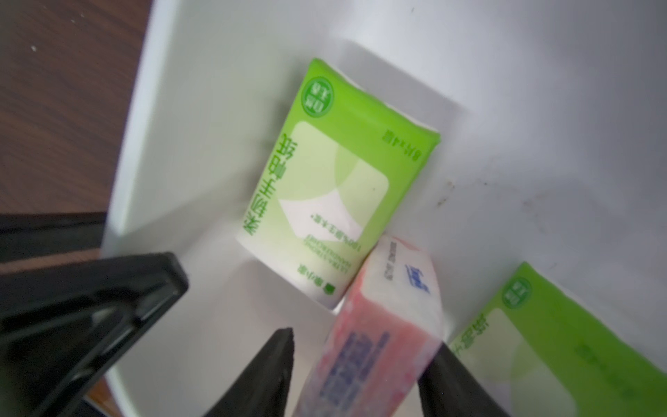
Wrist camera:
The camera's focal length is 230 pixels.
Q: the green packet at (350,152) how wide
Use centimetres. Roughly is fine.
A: Just about 5 cm.
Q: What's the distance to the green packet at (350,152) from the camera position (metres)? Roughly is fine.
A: Looks like 0.09 m.
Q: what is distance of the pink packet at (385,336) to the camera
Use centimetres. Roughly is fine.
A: About 7 cm.
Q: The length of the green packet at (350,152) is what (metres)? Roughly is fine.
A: close to 0.07 m
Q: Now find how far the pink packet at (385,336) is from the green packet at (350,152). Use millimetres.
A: My estimate is 57 mm.
